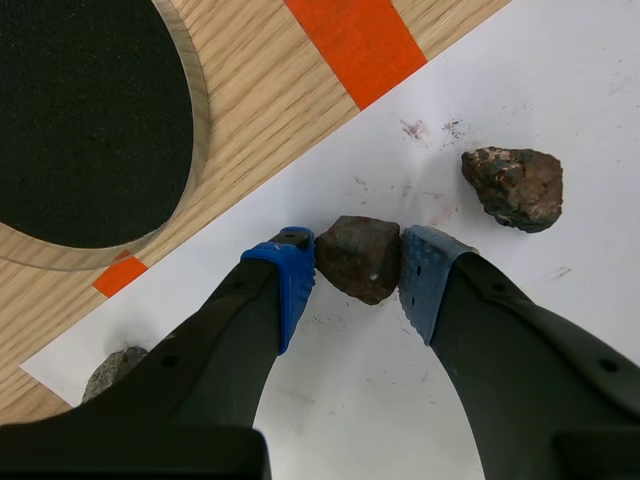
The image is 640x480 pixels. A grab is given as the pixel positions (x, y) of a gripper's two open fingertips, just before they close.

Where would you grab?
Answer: [[447, 236], [564, 106]]

